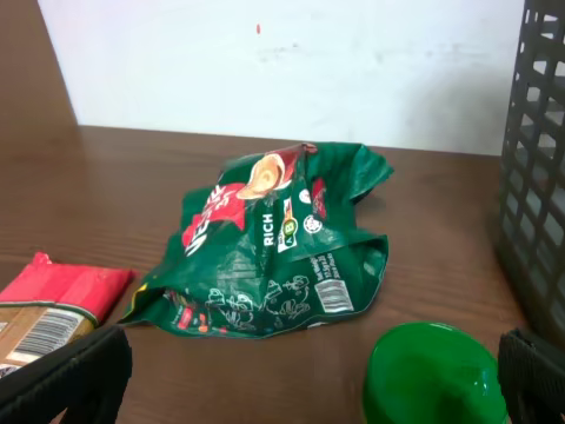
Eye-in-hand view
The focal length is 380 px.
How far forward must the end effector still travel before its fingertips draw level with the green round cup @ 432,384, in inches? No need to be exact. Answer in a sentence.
Counting only the direction the gripper points, the green round cup @ 432,384 is ahead of the jaw tips by 2 in.
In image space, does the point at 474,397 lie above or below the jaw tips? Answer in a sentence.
The point at 474,397 appears below the jaw tips in the image.
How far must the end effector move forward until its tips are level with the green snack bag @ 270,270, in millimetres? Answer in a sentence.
Along where the gripper points, the separation between its tips and the green snack bag @ 270,270 is 156 mm.
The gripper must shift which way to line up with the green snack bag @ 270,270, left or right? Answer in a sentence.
In this image, the green snack bag @ 270,270 sits on the gripper's left.
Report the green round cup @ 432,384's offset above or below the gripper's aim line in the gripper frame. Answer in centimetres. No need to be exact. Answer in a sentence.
The up/down move of the end effector in its own frame that lines it up with the green round cup @ 432,384 is 8 cm down.
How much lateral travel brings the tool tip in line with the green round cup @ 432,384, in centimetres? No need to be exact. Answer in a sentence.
For the fingers to line up with the green round cup @ 432,384, the hand should shift 6 cm to the right.
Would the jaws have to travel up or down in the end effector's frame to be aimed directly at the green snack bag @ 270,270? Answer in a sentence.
To aim directly at the green snack bag @ 270,270, the end effector must shift, in its own frame, down.
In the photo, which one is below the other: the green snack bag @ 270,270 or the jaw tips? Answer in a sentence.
The jaw tips appear below the green snack bag @ 270,270 in the photo.
